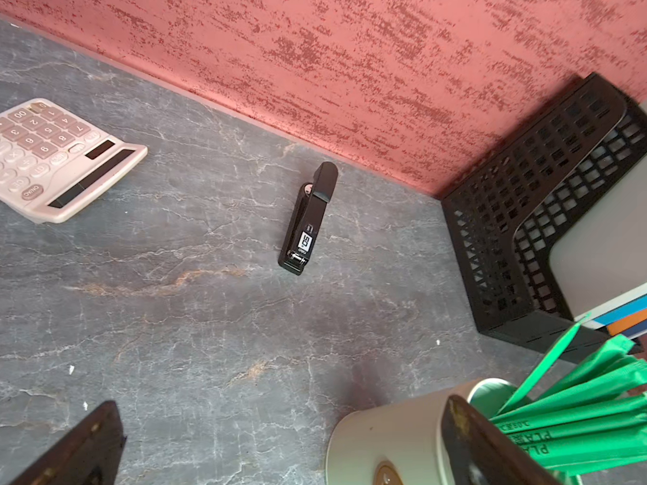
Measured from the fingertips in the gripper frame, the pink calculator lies 23.1cm left, 0.6cm up and 24.2cm forward.
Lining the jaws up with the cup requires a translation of 7.6cm right and 14.6cm down.
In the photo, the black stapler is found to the right of the gripper.
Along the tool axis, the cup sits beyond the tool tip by 7.8cm.
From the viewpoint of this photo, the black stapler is 39.5cm away.
